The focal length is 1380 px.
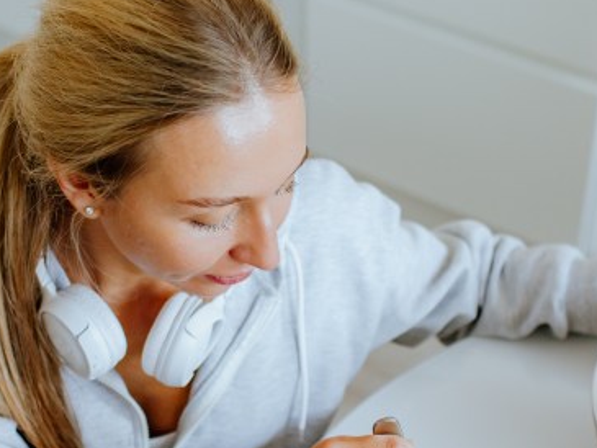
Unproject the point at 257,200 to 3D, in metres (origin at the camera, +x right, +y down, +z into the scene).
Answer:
(-0.03, -0.02, 1.09)

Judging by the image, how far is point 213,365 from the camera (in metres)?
1.24

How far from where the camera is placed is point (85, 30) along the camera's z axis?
1.08 meters

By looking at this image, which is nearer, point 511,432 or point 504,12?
point 511,432

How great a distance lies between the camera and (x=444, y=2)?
92.5 inches

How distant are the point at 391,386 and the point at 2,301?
1.13 ft

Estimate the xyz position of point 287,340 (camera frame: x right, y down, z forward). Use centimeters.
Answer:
(-1, 11, 128)

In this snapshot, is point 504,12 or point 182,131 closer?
point 182,131

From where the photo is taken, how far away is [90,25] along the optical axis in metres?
1.08

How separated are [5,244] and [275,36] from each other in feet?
0.96

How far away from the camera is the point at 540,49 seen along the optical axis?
2280 mm

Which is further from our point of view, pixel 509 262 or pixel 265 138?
pixel 509 262

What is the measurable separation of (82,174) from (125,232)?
60mm

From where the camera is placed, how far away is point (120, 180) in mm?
1104

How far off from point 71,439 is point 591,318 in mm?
478

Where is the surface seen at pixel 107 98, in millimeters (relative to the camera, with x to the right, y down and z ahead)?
(-148, -96, 1070)

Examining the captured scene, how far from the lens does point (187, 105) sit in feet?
3.46

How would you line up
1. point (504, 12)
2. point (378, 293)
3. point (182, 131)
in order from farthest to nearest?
1. point (504, 12)
2. point (378, 293)
3. point (182, 131)

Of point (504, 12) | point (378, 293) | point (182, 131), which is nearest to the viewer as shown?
point (182, 131)

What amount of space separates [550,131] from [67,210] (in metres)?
1.30

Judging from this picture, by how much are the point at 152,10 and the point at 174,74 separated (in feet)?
0.19

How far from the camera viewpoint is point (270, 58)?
109 centimetres

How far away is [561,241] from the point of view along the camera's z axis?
7.98 ft
